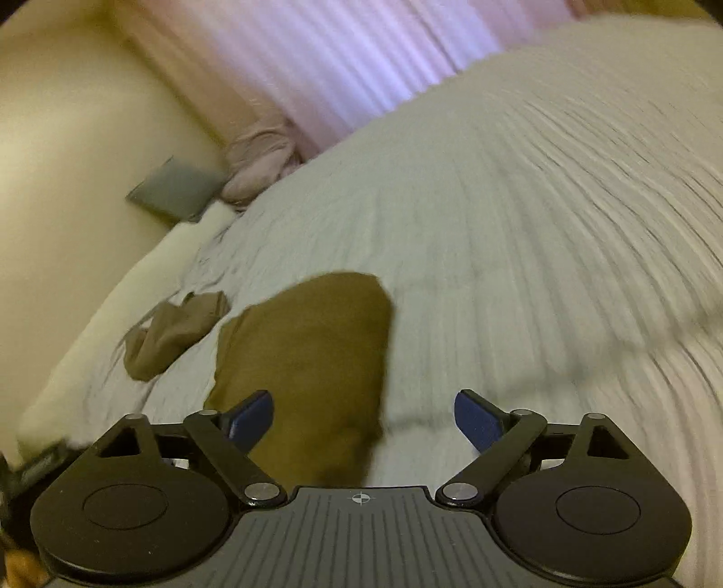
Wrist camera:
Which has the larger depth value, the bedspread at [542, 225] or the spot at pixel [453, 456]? the bedspread at [542, 225]
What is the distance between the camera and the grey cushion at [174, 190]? 140 cm
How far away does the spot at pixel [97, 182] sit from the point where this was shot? 115 cm
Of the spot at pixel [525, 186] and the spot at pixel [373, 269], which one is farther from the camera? the spot at pixel [373, 269]
